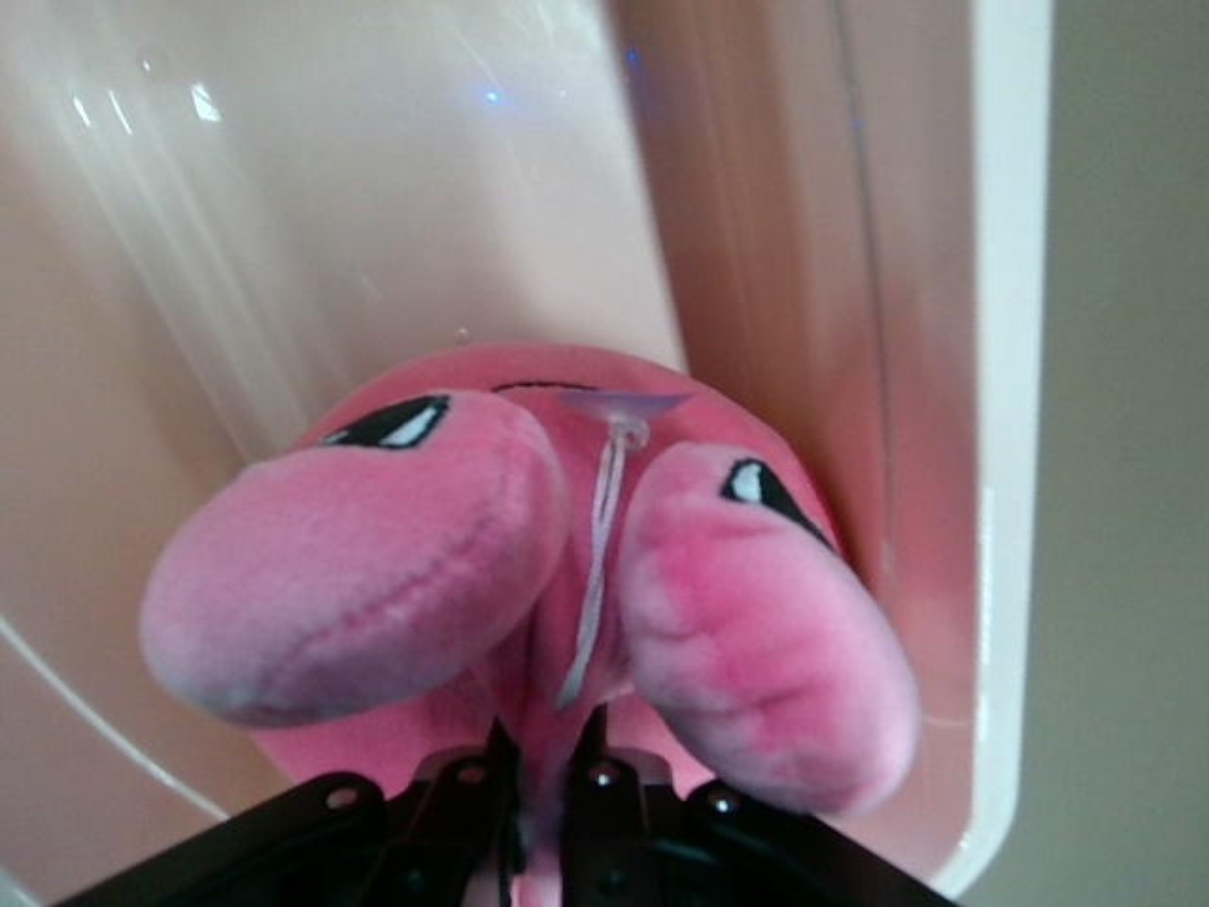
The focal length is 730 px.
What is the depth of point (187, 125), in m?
0.213
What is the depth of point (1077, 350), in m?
0.288
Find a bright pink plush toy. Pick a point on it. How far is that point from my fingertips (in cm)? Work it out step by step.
Where the fingertips would meet: pixel (561, 722), depth ≈ 16.4 cm
Bright pink plush toy: pixel (531, 537), depth ≈ 11.1 cm
Ahead = object depth - fingertip depth = 11.1 - 16.4 = -5.3 cm
Right of the fingertips ≈ -0.1 cm
Down from the fingertips ≈ -4.7 cm
Straight-line distance = √(ahead² + right² + down²) = √((-5.3)² + (-0.1)² + (-4.7)²) = 7.1 cm
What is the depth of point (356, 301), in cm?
24.2
